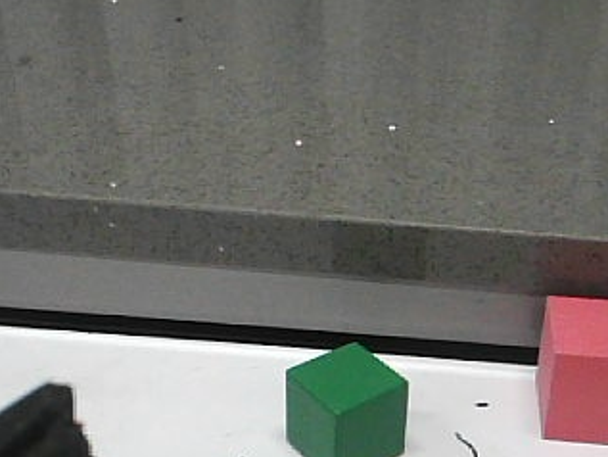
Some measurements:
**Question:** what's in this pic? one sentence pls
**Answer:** A green cube and a partly visible pinkish-red block sit on a white surface in front of a grey speckled panel, with a dark gripper tip at the lower left.

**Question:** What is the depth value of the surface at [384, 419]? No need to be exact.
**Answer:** 49cm.

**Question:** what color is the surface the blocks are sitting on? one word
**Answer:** White

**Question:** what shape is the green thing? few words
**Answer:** A cube

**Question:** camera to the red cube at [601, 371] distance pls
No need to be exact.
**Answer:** 50cm.

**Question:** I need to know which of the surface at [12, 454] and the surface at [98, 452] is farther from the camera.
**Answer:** The surface at [98, 452].

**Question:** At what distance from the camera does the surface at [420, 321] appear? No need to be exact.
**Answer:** 59cm.

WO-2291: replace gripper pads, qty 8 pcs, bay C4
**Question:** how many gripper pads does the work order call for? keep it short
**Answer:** 8 pcs

